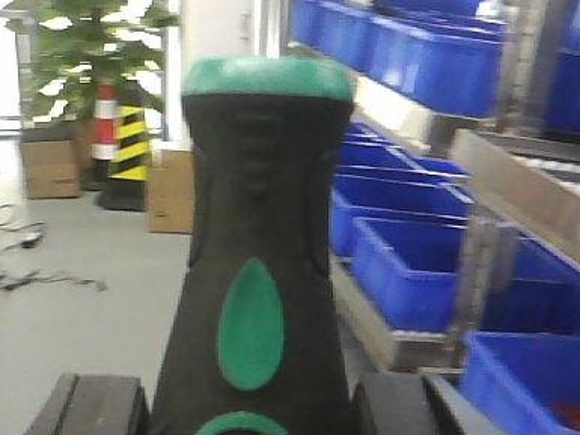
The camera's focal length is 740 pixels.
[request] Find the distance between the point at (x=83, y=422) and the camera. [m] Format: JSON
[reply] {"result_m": 0.096}
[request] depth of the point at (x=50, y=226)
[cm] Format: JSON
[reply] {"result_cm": 318.4}
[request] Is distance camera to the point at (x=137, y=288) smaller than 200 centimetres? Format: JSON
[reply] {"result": false}
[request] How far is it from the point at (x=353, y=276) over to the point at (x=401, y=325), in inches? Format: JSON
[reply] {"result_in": 10.8}
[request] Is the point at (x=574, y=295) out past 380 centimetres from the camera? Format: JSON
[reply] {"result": false}
